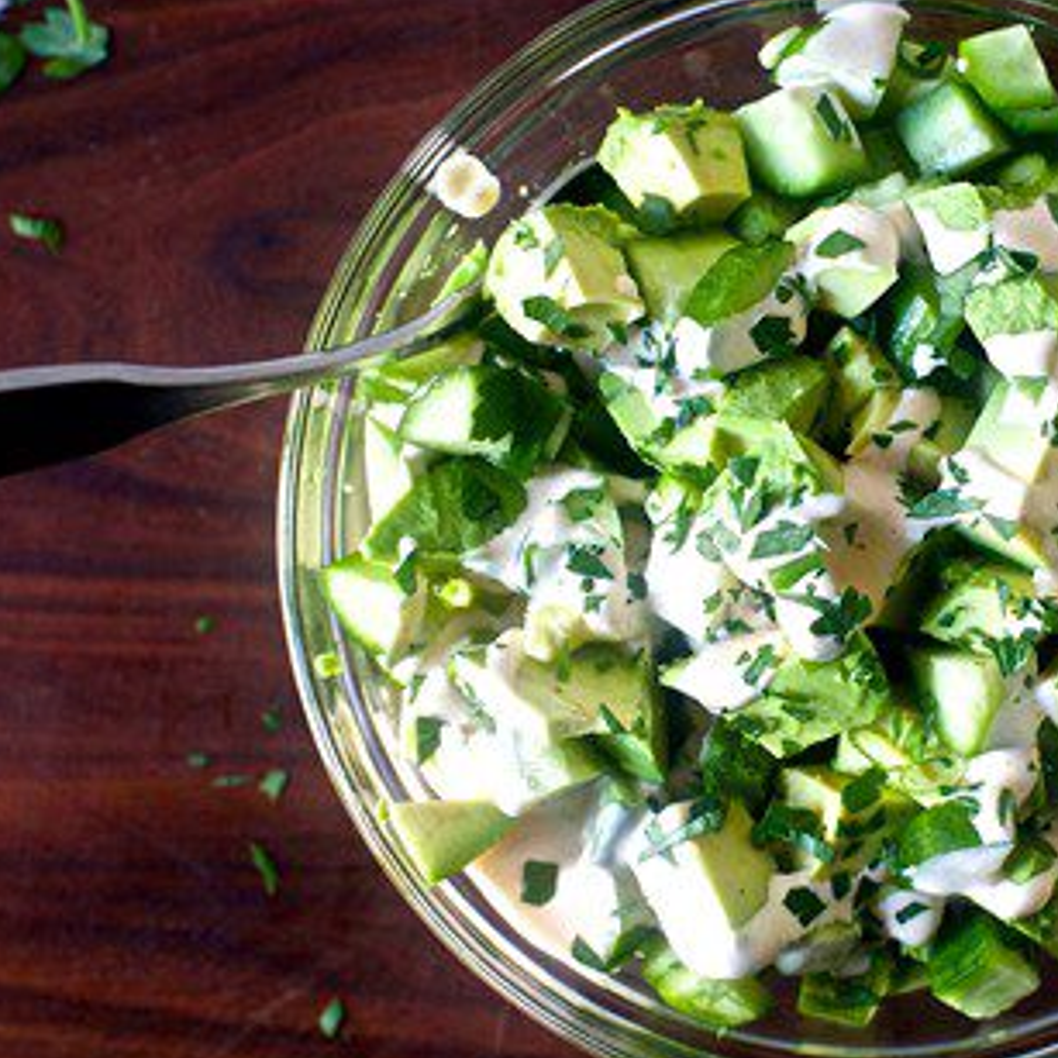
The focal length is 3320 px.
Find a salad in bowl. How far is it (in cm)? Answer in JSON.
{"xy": [870, 532], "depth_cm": 56.6}
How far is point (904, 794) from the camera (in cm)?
57.5
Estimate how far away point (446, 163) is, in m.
0.620
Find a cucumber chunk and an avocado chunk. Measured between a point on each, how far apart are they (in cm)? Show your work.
Cucumber chunk: pixel (487, 418), depth ≈ 56.0 cm
Avocado chunk: pixel (818, 701), depth ≈ 55.9 cm
Offset across the image ≈ 7.3 cm
Depth offset = 56.0 − 55.9 = 0.1 cm
Straight-line distance = √(offset across the image² + depth offset²) = √(7.3² + 0.1²) = 7.3 cm
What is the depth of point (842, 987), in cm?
60.1
